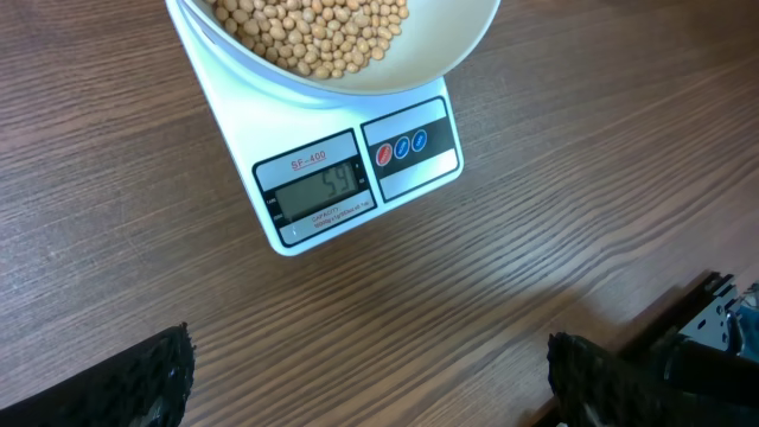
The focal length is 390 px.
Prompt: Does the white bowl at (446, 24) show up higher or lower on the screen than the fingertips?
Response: higher

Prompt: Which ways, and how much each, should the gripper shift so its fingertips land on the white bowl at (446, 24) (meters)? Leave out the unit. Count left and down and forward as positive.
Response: (-0.036, -0.074, 0.158)

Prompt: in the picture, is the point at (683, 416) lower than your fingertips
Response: yes

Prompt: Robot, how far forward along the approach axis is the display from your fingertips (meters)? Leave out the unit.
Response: 0.149

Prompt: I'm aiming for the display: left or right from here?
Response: left

